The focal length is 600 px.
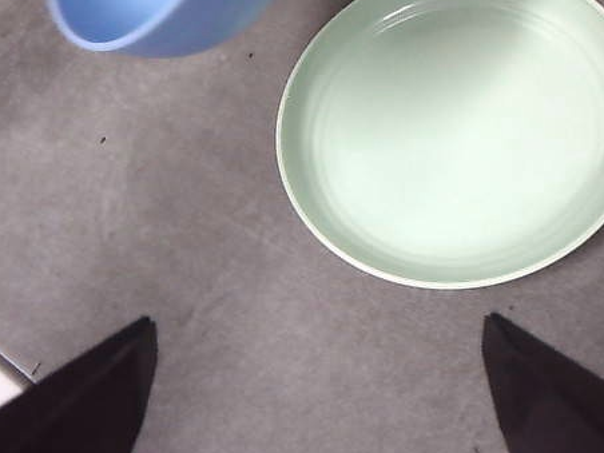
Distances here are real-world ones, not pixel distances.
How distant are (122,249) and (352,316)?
16.1cm

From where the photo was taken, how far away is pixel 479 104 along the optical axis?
1.145ft

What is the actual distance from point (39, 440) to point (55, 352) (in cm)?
33.1

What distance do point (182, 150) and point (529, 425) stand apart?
13.38 inches

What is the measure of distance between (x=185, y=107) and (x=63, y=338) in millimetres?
171

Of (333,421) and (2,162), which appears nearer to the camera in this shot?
(333,421)

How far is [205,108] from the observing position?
41.4cm

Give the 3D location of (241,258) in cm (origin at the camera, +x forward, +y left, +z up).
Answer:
(37.0, 3.7, -1.9)

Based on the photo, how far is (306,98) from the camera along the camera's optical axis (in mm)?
375

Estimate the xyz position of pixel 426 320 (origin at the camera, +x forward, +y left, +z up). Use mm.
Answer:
(324, -67, -50)

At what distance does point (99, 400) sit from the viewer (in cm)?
9.9

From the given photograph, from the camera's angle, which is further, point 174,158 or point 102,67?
point 102,67

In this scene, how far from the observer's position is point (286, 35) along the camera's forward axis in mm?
413

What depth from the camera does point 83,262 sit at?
1.323 ft

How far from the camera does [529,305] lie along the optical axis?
0.31m

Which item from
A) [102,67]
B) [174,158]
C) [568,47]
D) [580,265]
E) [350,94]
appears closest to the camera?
[580,265]

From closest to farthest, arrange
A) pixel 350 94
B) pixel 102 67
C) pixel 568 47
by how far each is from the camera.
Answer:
pixel 568 47 → pixel 350 94 → pixel 102 67

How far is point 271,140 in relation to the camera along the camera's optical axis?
1.278ft

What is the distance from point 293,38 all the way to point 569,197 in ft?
0.69

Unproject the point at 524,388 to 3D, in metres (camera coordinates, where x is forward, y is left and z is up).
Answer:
(0.101, -0.037, -0.027)

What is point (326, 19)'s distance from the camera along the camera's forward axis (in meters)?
0.41

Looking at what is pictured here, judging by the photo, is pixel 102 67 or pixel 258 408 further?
pixel 102 67

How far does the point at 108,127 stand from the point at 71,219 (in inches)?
2.79
